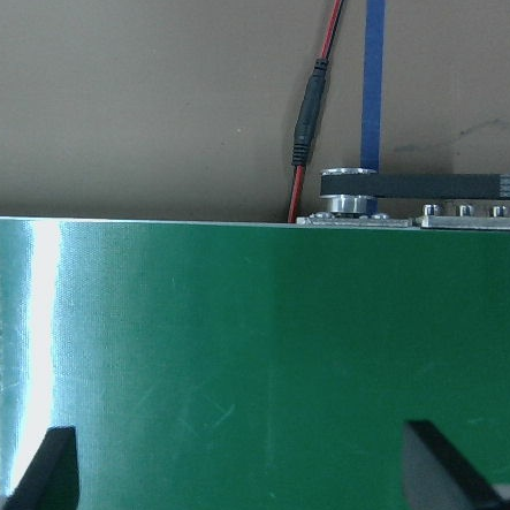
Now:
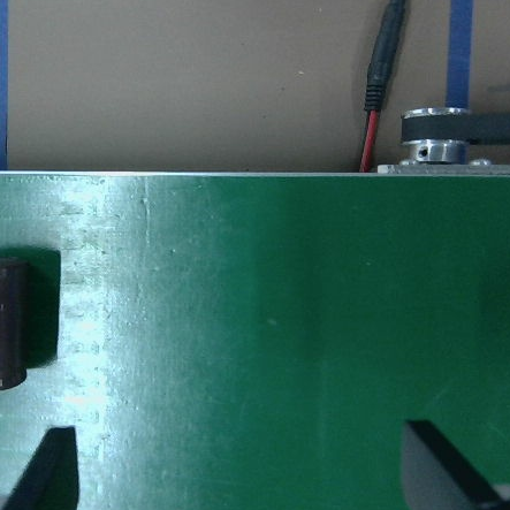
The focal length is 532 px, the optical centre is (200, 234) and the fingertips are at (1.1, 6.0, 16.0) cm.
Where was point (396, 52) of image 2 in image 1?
[318, 115]
